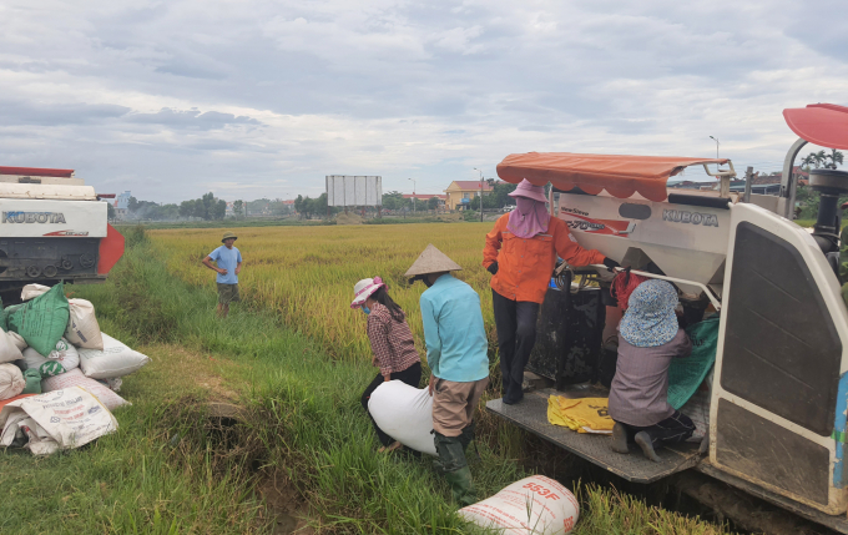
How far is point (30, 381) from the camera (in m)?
4.430
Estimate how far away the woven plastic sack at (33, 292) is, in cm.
503.5
